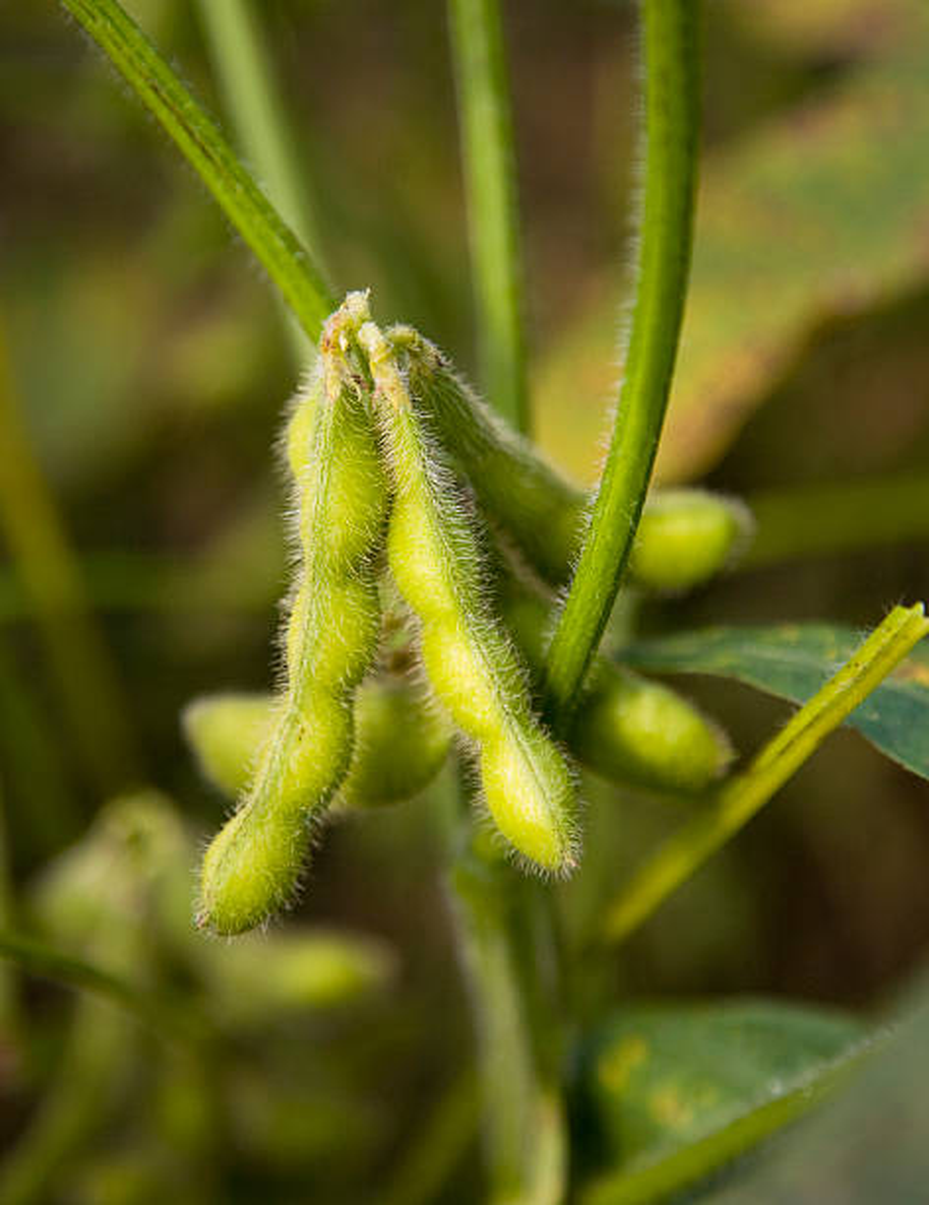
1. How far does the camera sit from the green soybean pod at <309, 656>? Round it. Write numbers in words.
seventeen centimetres
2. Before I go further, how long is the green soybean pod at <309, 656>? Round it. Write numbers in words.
five centimetres
